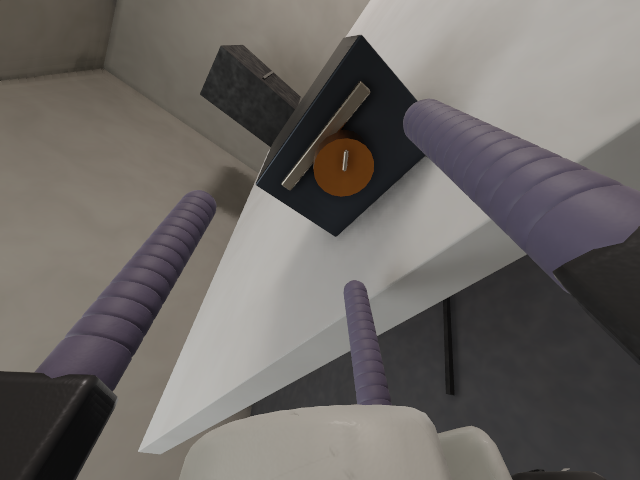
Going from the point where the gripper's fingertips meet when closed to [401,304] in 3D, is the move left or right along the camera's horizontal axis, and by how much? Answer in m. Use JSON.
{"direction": "right", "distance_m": 0.065}

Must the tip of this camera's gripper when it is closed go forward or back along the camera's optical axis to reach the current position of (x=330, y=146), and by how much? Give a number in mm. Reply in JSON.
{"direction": "forward", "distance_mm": 53}

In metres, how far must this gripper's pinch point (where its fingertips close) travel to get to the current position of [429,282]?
0.101

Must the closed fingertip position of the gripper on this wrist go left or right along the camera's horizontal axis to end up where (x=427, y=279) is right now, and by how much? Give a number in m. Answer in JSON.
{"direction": "right", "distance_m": 0.078}

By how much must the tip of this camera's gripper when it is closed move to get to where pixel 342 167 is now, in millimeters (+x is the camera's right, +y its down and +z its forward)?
(17, -45, 60)

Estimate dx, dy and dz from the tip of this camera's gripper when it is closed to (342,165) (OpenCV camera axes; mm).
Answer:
(17, -47, 60)

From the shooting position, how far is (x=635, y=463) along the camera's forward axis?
46.3 centimetres

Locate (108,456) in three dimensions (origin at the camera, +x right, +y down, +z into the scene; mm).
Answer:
(-1000, 1024, 1133)

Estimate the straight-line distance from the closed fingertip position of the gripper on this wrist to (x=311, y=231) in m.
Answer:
0.219

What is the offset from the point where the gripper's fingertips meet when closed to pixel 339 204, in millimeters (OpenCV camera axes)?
(19, -22, 117)

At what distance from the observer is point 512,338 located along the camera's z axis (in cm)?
70.8

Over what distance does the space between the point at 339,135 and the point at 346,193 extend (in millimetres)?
50

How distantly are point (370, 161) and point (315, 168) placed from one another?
4.7 centimetres

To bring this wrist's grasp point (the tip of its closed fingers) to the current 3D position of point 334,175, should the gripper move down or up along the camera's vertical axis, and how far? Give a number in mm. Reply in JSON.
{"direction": "up", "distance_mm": 41}

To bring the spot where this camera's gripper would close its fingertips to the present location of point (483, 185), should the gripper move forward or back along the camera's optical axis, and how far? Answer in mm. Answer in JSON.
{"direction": "back", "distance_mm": 86}

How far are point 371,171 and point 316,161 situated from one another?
0.048 metres

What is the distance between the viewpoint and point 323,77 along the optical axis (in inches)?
8.80

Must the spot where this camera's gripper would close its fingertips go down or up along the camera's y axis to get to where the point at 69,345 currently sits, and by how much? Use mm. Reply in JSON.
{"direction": "down", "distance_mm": 42}

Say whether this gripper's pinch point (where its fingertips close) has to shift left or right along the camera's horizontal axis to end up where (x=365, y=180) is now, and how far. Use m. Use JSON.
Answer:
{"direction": "right", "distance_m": 0.038}

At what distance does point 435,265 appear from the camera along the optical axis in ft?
0.551
